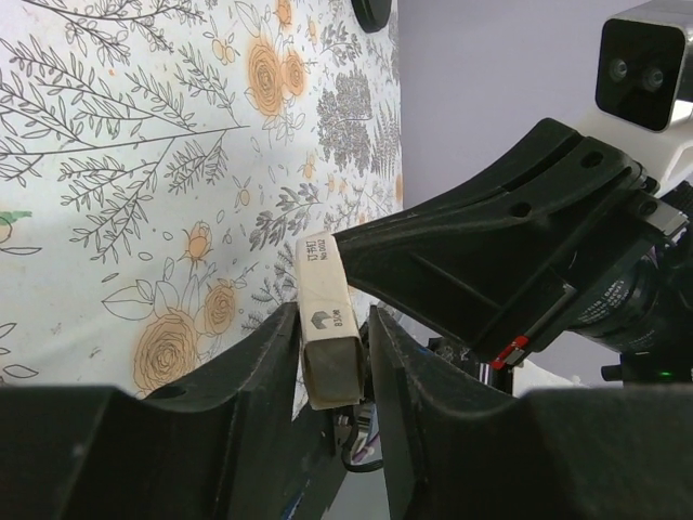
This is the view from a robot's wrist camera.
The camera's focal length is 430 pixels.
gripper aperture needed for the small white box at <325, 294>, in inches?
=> Roughly 0.6 in.
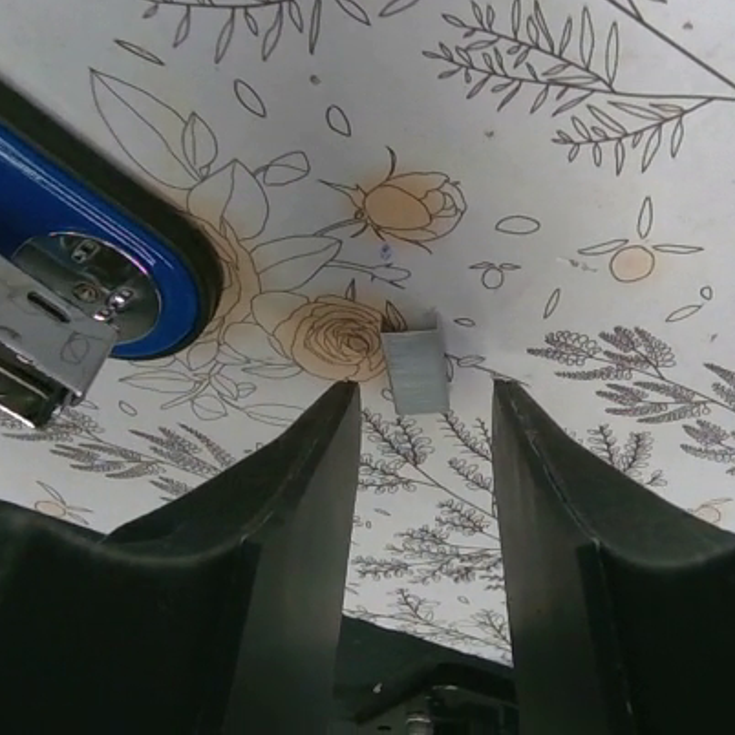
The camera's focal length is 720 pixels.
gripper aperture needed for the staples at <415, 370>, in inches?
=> Roughly 0.5 in.
